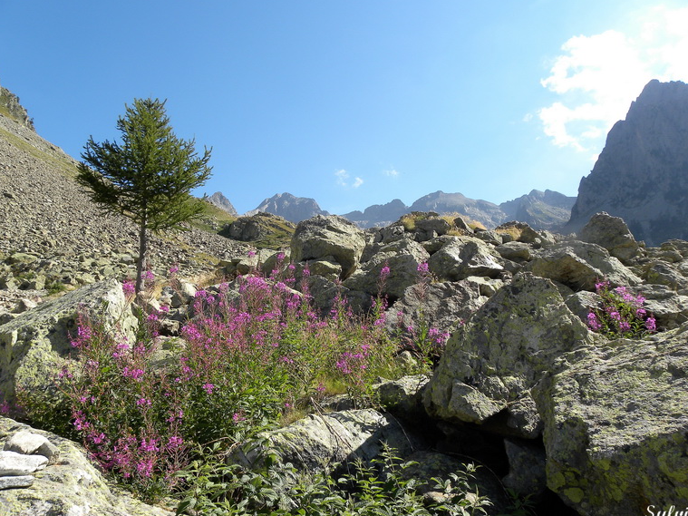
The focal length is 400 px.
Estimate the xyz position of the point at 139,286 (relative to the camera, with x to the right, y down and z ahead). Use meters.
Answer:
(-9.04, 1.25, 17.38)

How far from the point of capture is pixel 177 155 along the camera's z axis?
60.4 feet

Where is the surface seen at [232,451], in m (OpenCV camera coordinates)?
(-1.15, 1.99, 4.06)

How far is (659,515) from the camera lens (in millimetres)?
2903

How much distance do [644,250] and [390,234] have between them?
9.27 metres

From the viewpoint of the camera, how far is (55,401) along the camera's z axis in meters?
4.86

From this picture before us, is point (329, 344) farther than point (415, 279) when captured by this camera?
No

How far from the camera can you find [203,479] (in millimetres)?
3351

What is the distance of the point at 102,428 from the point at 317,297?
6453 millimetres

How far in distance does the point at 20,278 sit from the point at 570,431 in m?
27.1

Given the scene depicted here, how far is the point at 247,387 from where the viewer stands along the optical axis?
4.57 m

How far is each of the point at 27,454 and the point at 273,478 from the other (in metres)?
2.18

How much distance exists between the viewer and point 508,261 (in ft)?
42.2

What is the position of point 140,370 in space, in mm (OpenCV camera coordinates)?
(-2320, 1286, 4497)

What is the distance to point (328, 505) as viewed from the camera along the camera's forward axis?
3258 mm

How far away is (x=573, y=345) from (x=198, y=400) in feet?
15.5

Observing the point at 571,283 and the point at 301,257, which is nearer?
the point at 571,283

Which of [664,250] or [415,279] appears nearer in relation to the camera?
[415,279]

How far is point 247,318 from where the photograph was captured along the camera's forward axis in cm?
598

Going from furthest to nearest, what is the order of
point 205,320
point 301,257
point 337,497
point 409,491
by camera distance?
point 301,257 → point 205,320 → point 409,491 → point 337,497

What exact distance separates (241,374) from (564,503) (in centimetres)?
354

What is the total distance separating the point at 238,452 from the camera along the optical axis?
13.2 feet

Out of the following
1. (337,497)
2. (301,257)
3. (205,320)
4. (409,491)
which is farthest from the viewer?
(301,257)
